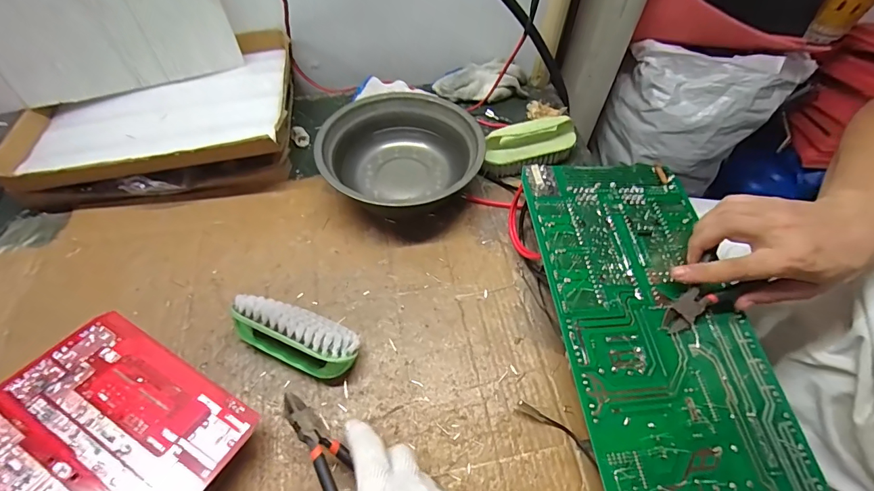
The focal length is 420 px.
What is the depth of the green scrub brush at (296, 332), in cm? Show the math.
Opposite edges: (232, 302), (354, 363)
Real size across the view ≈ 12.6 cm
Apparent size = √((354 − 232)² + (363 − 302)²) = 136 px
Depth = focal length × real size / apparent size = 420 × 12.6 / 136 = 38.9 cm
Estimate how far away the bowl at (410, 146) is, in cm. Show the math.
Opposite edges: (313, 153), (485, 153)
Real size across the view ≈ 21.0 cm
Apparent size = 485 − 313 = 172 px
Depth = focal length × real size / apparent size = 420 × 21.0 / 172 = 51.3 cm
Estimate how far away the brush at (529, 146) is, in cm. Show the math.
Opposite edges: (483, 159), (575, 133)
Real size across the view ≈ 12.2 cm
Apparent size = √((575 − 483)² + (159 − 133)²) = 96 px
Depth = focal length × real size / apparent size = 420 × 12.2 / 96 = 53.4 cm
